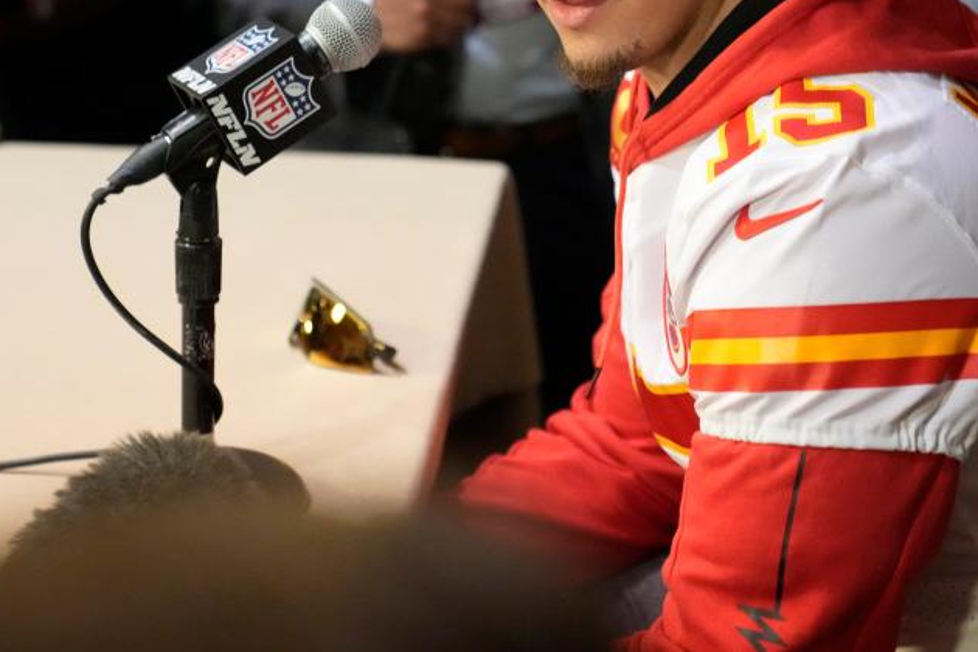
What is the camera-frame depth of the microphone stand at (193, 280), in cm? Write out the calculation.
Opposite edges: (194, 162), (203, 434)
True size parallel to the image plane: about 18.9 cm
Size in the image = sqrt((203 - 194)^2 + (434 - 162)^2) = 272 px
Focal length: about 4530 px
Distance = focal length * true size / size in the image = 4530 * 18.9 / 272 = 314.8 cm
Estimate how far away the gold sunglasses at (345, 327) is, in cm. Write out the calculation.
Opposite edges: (305, 295), (399, 371)
True size parallel to the image plane: about 9.2 cm
Size in the image = sqrt((399 - 305)^2 + (371 - 295)^2) = 121 px
Distance = focal length * true size / size in the image = 4530 * 9.2 / 121 = 344.4 cm
